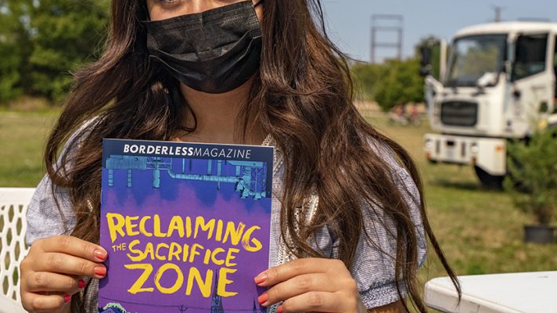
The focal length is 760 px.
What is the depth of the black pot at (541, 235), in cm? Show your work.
Endpoints: (523, 233), (555, 236)
True size ≈ 31.3 cm
Apparent size = sqrt((555 - 523)^2 + (236 - 233)^2) = 32 px
Depth = focal length * true size / apparent size = 760 * 31.3 / 32 = 743.4 cm
